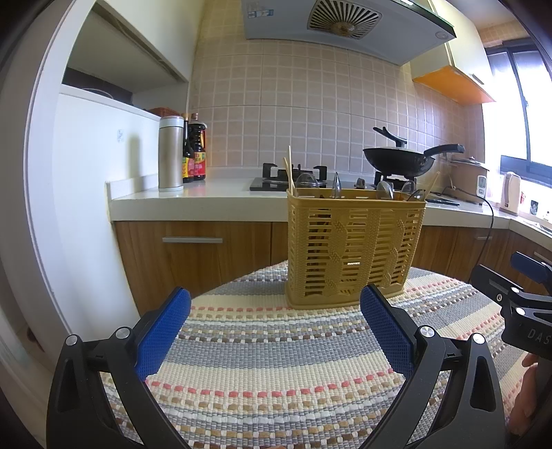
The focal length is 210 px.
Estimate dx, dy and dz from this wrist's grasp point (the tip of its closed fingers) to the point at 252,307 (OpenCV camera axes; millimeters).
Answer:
(-31, 68, 134)

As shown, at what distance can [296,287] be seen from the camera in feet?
0.842

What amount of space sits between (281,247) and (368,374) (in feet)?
1.057

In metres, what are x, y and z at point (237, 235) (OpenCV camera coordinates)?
(-0.081, 0.012, 0.438)

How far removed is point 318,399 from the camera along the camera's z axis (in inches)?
5.48

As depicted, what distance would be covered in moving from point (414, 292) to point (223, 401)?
30.5 cm

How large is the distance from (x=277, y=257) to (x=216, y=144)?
0.703 meters

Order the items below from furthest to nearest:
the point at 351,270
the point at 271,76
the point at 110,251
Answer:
the point at 271,76 → the point at 110,251 → the point at 351,270

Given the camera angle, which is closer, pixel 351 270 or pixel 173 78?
pixel 351 270

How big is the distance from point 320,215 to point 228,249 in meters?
0.279

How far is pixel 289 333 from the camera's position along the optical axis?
0.222m

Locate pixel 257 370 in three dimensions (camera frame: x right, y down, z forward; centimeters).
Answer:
(-1.8, 13.6, 17.2)

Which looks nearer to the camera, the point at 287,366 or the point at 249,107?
the point at 287,366

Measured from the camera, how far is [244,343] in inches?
8.08

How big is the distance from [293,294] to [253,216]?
0.666 feet

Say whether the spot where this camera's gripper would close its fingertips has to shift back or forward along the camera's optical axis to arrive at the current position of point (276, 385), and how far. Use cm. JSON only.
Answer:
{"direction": "forward", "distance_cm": 2.5}

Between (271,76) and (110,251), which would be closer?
(110,251)

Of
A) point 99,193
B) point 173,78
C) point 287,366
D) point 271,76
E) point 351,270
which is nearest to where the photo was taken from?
point 287,366

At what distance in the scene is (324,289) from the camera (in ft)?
0.837

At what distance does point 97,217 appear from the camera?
35.0cm

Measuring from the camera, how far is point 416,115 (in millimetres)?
896

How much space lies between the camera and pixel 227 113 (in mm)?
871

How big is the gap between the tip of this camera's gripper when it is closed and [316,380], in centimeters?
11.5

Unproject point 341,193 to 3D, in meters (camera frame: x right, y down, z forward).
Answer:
(0.091, -0.050, 0.283)

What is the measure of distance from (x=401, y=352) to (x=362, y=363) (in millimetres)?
148

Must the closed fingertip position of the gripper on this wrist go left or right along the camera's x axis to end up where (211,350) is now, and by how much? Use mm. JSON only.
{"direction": "left", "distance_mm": 68}

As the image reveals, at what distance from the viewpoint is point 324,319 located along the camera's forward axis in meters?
0.241
